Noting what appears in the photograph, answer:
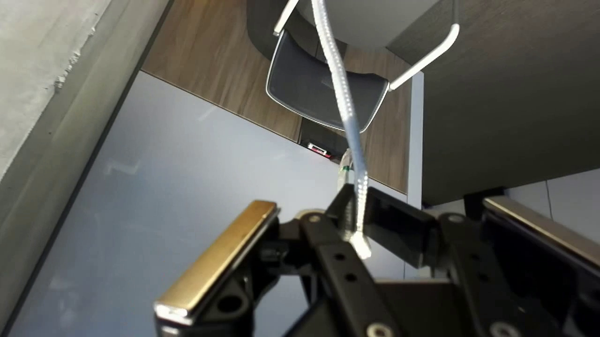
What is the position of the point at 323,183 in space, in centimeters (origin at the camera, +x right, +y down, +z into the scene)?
(10.2, 6.4, 148.5)

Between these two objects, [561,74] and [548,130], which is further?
[548,130]

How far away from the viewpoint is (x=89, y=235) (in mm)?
1053

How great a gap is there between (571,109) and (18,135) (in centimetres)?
291.1

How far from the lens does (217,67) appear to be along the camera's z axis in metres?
1.364

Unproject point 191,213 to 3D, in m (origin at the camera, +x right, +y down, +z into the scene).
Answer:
(-0.376, 0.158, 1.201)

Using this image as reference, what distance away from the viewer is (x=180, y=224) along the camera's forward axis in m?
1.178

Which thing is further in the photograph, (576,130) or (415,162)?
(576,130)

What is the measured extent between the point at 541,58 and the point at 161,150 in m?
2.137

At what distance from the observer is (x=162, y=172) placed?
3.892 feet

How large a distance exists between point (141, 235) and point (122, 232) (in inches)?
2.31

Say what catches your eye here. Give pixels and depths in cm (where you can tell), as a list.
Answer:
- grey-backed chair [309, 84]: 134.1 cm
- white rope [344, 100]
- pale panel [188, 196]: 120.8 cm

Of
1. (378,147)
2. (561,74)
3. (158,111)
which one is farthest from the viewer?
(561,74)

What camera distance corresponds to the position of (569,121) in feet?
8.004

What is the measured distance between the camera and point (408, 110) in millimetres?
1756

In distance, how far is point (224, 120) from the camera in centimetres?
133.2

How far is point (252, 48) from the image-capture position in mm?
1461

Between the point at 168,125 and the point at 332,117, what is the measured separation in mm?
636
